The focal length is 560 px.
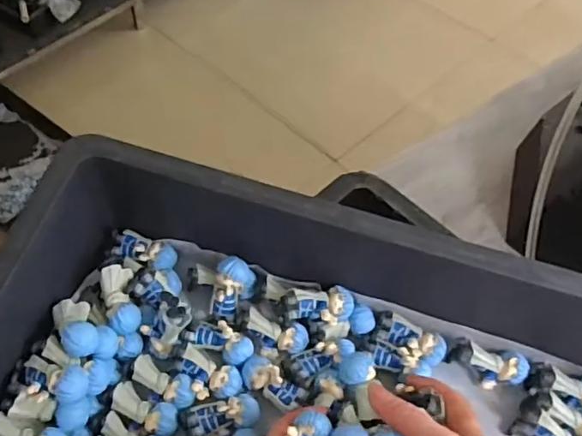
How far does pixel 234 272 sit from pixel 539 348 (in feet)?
0.882

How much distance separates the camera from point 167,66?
2.112 m

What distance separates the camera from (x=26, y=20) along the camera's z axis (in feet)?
5.432

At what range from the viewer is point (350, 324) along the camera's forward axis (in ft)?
1.588

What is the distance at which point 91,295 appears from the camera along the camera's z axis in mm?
470

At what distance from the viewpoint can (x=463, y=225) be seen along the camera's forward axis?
85.5 cm

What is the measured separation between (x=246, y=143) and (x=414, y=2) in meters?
1.016

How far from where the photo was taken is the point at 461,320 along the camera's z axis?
0.489 metres

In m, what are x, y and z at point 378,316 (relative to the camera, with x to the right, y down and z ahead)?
(0.074, 0.088, 0.488)

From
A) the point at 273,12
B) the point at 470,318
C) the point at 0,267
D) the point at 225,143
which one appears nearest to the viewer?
the point at 0,267

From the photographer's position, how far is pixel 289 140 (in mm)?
1719

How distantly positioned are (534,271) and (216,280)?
245 mm

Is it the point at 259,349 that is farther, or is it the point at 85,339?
the point at 259,349

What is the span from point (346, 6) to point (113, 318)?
2114mm

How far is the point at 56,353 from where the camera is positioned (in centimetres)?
39.5

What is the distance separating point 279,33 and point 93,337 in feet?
6.807

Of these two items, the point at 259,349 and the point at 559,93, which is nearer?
the point at 259,349

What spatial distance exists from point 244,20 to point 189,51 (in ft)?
0.832

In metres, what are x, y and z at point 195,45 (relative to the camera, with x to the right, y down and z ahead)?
(-0.372, -0.633, 2.163)

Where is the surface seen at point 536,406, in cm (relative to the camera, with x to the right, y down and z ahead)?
(19.5, 15.4, 45.6)

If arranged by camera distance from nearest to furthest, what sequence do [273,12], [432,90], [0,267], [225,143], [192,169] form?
1. [0,267]
2. [192,169]
3. [225,143]
4. [432,90]
5. [273,12]

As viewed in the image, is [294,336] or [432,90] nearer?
[294,336]

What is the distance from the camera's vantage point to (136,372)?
0.421 m
